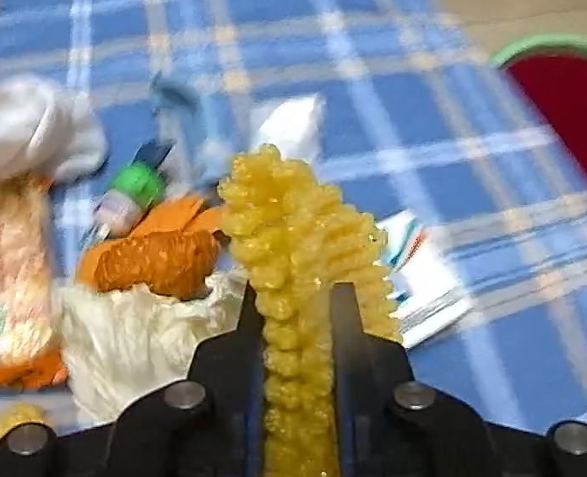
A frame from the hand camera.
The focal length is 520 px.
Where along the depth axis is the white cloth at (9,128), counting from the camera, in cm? 17.7 cm.
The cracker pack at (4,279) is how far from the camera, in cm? 17.2 cm.
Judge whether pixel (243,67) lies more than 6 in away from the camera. Yes.
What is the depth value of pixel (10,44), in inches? 10.3 in.
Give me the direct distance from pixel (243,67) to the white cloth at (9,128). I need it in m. 0.136 m.
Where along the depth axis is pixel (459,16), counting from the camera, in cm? 126.7 cm.
